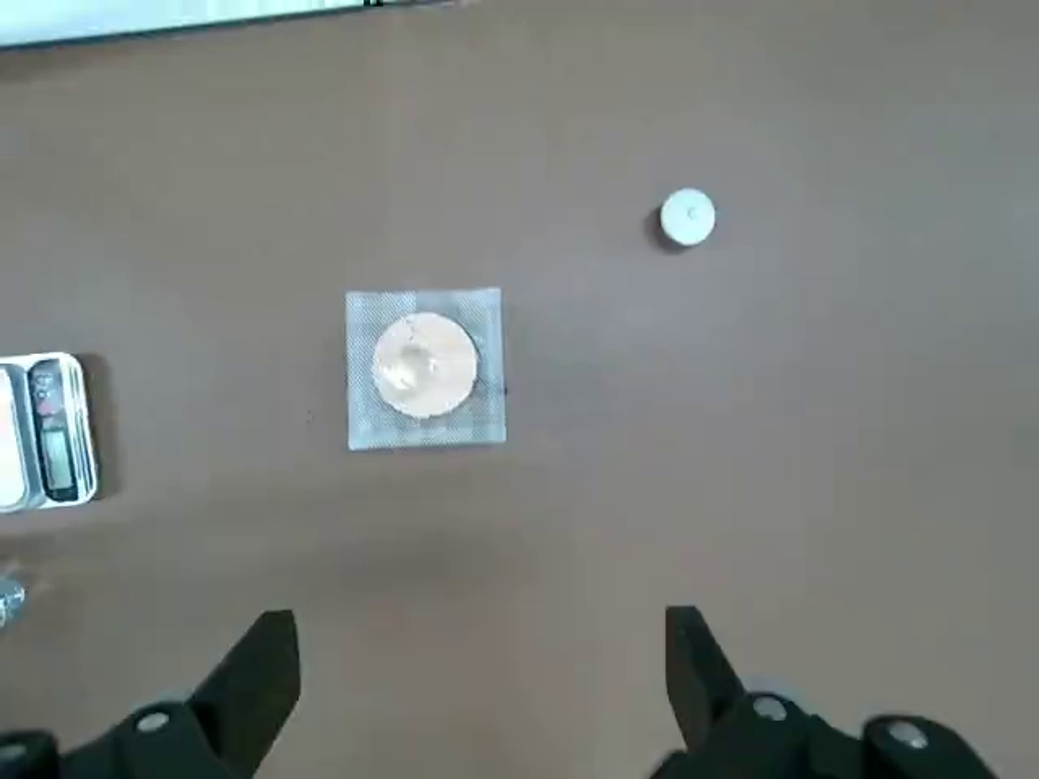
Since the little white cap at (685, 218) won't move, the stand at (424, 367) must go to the right in the image to meet it.
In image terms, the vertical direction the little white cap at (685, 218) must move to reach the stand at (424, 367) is down.
